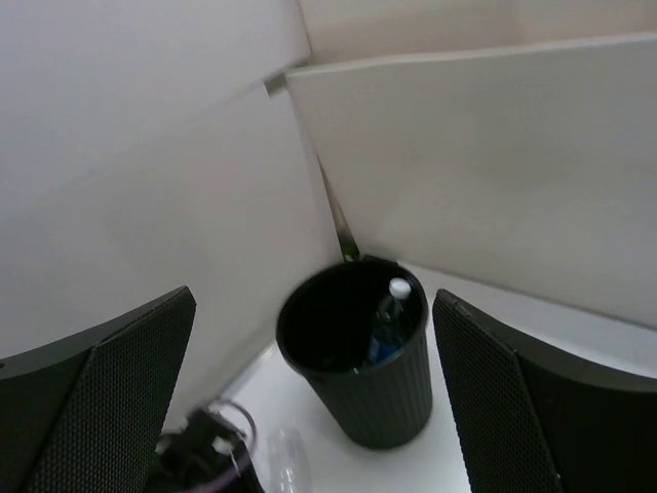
Camera-to-pixel column 312, row 164 range in m? Tell me briefly.
Around 0.973 meters.
Please tell me the depth of pixel column 422, row 77 as seen from the camera. Report lengths in m. Tell me briefly.
Pixel column 422, row 77 sits about 0.657 meters away.
Find the distance between pixel column 44, row 180 and the camera. Report lengths in m. Tell me briefly.
I'd estimate 0.589 meters.
Which object lies further away from the lens, pixel column 543, row 445 or pixel column 398, row 66? Tell me briefly.
Pixel column 398, row 66, it's more distant.
Is pixel column 501, row 107 nearer than 1 meter to the camera or not? Write 1 for yes and 0 for no.
1
Tell me how far into the scene pixel column 439, row 433 sits, measured from the camera. Report lengths in m. Tell me briefly.
Roughly 0.696 meters from the viewpoint.
distance from pixel column 543, row 445 to pixel column 501, row 107 in m? Tell me briefly.
It comes to 0.637 meters.
